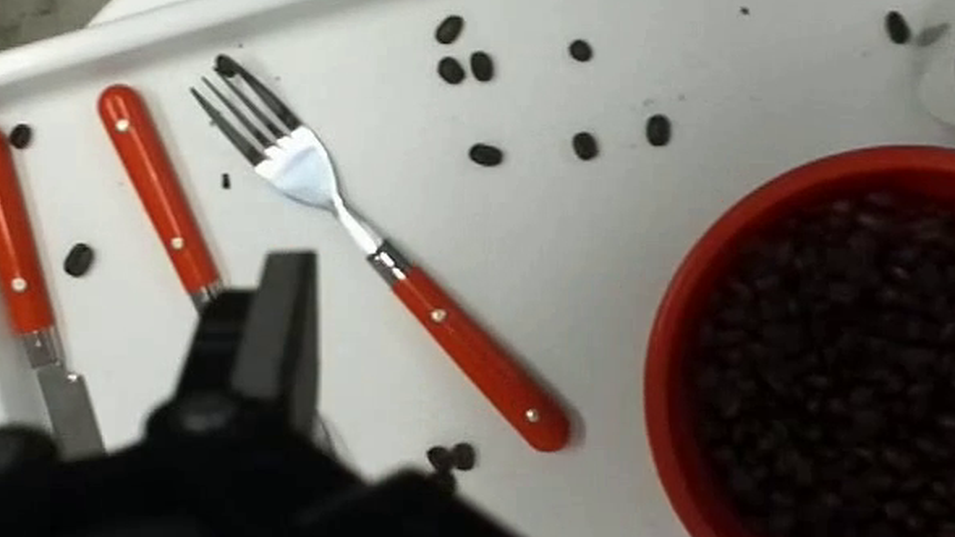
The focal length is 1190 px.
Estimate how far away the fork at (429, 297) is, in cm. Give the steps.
Actual span ≈ 19.6 cm
Opposite edges: (208, 76), (568, 436)
Apparent span = √((568 − 208)² + (436 − 76)²) = 509 px
Depth = focal length × actual span ÷ apparent span = 1190 × 19.6 ÷ 509 = 45.8 cm
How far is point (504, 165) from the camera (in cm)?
45.3
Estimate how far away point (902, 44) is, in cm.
42.7
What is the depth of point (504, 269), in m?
0.455
